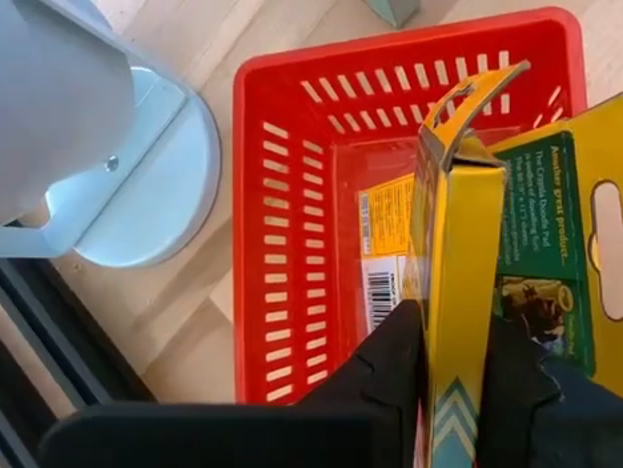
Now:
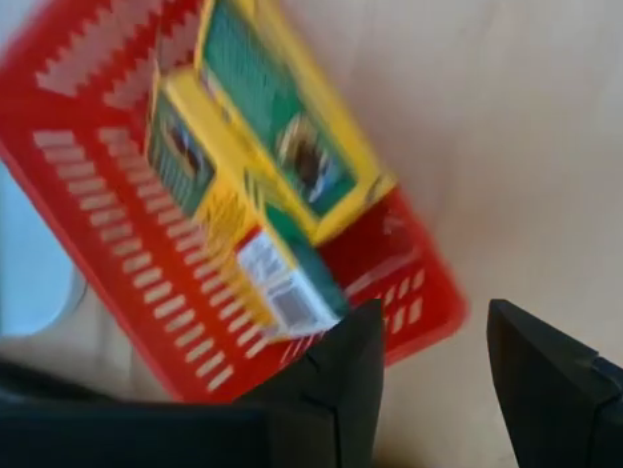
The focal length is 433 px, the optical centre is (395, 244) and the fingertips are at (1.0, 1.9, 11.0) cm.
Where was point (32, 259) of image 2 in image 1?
[155, 200]
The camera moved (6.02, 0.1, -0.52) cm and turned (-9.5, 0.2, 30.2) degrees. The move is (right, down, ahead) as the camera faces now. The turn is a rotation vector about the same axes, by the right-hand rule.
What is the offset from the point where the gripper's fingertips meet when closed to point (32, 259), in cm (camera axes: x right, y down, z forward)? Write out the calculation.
Match in image 1: (155, 200)
Lens distortion: small
With the camera's turn undone = (155, 200) rotated by (9.5, -0.2, -30.2) degrees = (144, 259)
Shift in x = 144 − 32 = 112 px
Pixels from centre = 144 − 395 = -251 px
Depth = (focal length × move right − pixels from centre × move ahead) ÷ shift = (433 × 6.02 − (-251) × (-0.52)) ÷ 112 = (2606.66 − 130.52) ÷ 112 = 2476.14 ÷ 112 = 22.1 cm
Right of the camera ≈ -18.8 cm
Down from the camera ≈ 0.8 cm
Offset = (right, down, depth) − fingertips = (-18.8, 0.8, 22.1) − (1.0, 1.9, 11.0) = (-19.8, -1.1, 11.1) cm
Between the fingers? no
